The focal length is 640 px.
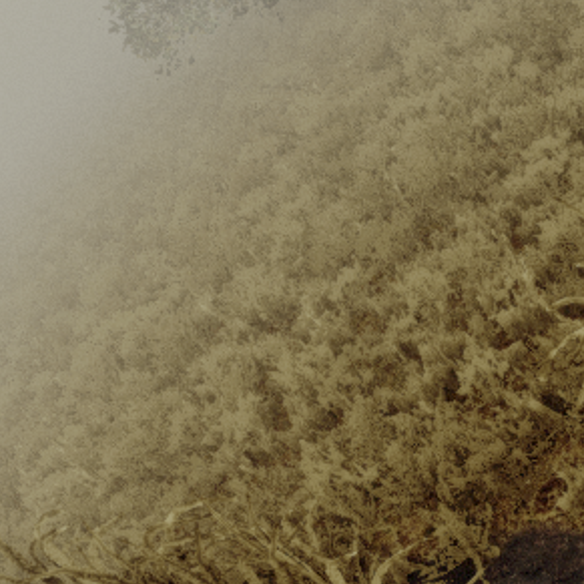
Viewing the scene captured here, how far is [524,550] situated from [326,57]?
35.9 ft

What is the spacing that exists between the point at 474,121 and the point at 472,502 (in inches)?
181

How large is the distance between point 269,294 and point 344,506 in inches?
132

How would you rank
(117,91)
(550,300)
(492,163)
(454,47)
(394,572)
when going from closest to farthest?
(394,572) < (550,300) < (492,163) < (454,47) < (117,91)

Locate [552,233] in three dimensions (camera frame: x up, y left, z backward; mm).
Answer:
(400, -1906, -4721)

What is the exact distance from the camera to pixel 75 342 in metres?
10.6

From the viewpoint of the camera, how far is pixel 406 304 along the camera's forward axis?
5800 mm

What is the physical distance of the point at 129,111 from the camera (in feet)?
83.9

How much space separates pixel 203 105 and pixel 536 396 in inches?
563

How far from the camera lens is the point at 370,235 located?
685 cm

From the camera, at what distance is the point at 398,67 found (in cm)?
986

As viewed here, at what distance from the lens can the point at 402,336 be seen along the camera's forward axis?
5477 mm

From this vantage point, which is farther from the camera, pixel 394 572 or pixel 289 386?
pixel 289 386

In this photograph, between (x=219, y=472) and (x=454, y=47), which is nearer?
(x=219, y=472)

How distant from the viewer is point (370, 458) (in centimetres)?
450

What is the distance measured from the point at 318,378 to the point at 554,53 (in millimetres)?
5050

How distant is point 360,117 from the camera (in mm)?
9642

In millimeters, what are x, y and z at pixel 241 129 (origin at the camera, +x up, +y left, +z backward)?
(3109, 970, -13068)

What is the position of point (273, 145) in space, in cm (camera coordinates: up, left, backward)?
(238, 29, -1106)

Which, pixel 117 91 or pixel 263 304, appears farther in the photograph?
pixel 117 91

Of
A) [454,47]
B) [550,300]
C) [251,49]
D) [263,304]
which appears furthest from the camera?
[251,49]

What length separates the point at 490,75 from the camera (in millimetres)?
7859
